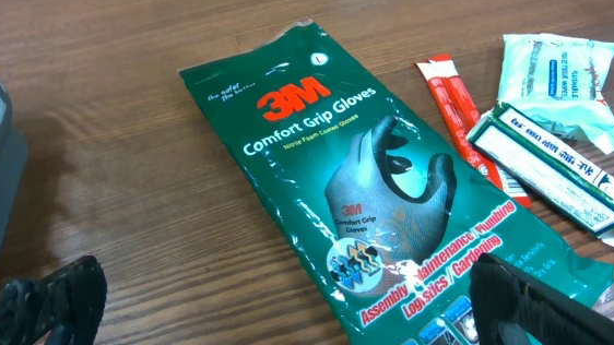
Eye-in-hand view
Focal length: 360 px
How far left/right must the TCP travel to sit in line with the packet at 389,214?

The left/right gap between the gripper fingers and the packet at 389,214 measures 6.1 cm right.

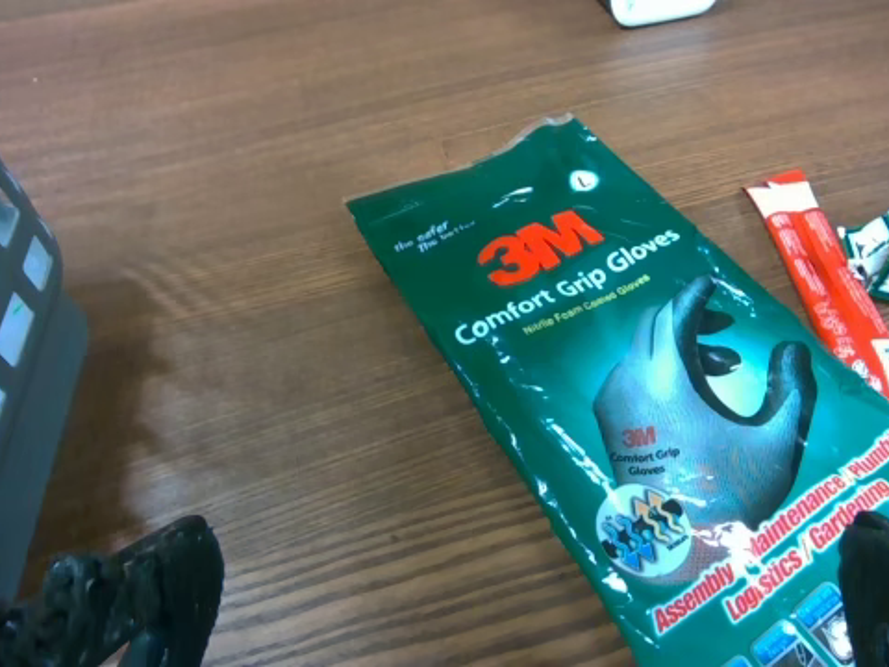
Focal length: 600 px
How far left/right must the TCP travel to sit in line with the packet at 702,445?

The left/right gap between the gripper fingers and the packet at 702,445 measures 6.1 cm right.

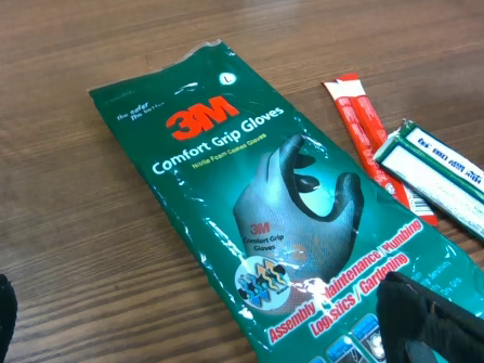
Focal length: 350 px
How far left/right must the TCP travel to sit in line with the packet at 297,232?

The left/right gap between the gripper fingers and the packet at 297,232 measures 6.1 cm right.

